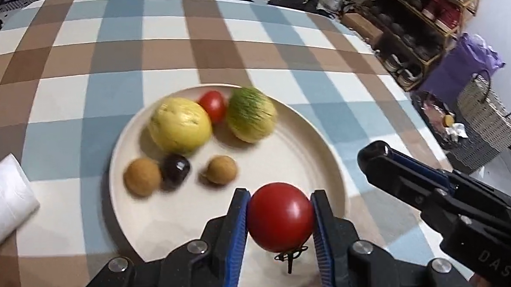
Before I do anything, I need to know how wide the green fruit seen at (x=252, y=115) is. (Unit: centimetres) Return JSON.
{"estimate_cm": 5.1}

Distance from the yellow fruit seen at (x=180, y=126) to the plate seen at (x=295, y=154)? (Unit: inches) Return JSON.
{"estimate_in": 5.1}

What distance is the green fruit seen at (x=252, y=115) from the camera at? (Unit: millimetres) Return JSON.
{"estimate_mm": 242}

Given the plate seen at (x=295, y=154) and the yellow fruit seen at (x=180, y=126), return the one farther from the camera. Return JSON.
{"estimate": "plate"}

